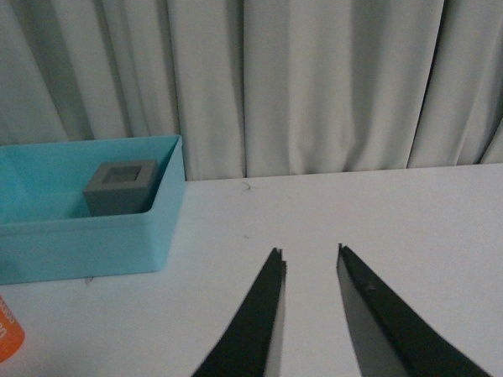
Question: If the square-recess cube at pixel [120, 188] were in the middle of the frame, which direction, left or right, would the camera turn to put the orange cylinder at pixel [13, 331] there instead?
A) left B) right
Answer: A) left

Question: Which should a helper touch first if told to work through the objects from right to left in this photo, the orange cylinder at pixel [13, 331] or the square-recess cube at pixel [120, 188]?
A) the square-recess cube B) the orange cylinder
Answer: A) the square-recess cube

